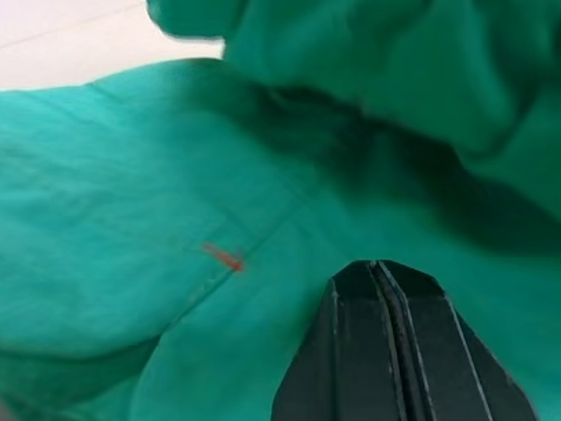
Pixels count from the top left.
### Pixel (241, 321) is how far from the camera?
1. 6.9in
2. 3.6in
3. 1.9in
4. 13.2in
2

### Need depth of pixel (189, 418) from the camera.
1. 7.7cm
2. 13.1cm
1

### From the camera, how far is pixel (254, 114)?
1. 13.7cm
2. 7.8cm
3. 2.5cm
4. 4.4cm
1

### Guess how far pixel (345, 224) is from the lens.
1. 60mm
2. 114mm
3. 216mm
2

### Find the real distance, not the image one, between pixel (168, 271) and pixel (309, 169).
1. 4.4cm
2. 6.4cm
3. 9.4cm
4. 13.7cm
1

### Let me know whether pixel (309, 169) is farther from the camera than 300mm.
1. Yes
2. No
2

